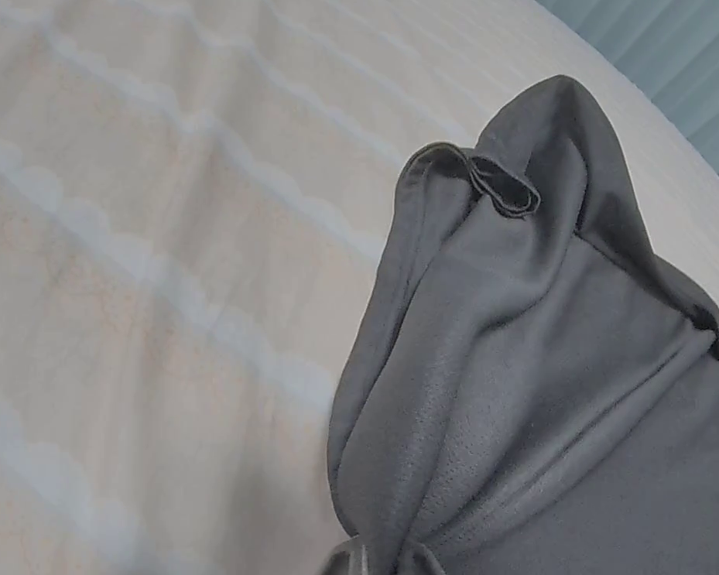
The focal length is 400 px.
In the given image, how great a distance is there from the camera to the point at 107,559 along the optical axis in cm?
8.7

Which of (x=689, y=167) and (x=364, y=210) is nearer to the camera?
(x=364, y=210)

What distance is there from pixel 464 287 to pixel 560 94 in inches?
6.83

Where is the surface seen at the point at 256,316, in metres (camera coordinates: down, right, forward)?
(0.010, -0.038, 0.147)

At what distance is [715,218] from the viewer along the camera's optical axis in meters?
0.612

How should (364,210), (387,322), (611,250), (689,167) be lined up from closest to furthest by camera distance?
(387,322) < (364,210) < (611,250) < (689,167)

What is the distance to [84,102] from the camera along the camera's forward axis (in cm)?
16.8

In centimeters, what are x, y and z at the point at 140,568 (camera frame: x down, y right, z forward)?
(7.8, -6.4, 8.9)

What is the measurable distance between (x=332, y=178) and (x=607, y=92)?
729 millimetres

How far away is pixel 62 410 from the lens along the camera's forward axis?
0.339ft

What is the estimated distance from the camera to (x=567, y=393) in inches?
6.94

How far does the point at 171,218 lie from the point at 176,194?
1.3 cm

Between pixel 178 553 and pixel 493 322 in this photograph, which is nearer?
pixel 178 553

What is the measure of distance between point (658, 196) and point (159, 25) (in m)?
0.571

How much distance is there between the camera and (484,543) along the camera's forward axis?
0.389 ft

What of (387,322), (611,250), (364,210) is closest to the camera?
(387,322)

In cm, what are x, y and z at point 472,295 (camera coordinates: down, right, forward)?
(0.3, 4.8, 16.8)

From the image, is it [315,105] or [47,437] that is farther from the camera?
[315,105]

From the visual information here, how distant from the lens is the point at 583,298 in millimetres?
230

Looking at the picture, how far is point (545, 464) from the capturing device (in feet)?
0.476

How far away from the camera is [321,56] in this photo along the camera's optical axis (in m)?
0.267

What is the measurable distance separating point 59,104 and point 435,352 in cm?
20.7

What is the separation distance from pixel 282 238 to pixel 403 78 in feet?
0.658
